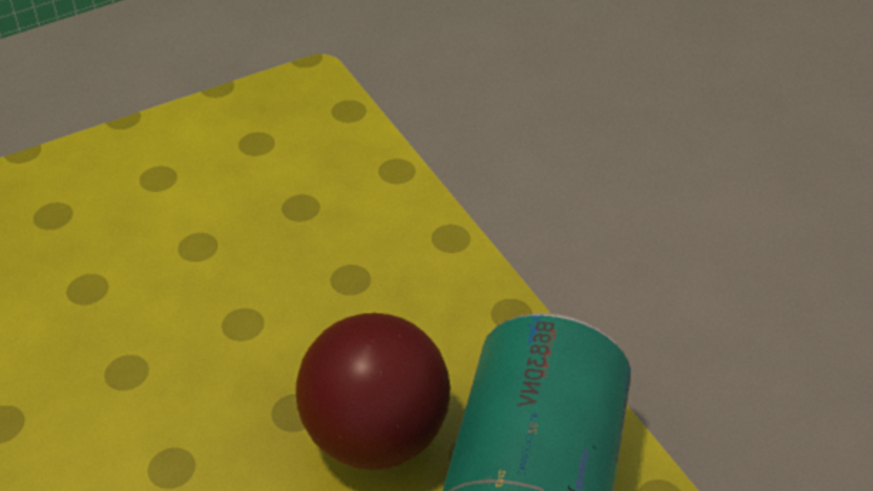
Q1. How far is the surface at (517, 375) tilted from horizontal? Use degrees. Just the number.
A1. 23

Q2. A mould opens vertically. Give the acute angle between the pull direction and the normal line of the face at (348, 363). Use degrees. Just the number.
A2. 23

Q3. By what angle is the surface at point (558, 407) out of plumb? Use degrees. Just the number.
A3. 79

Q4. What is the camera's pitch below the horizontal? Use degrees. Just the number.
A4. 47

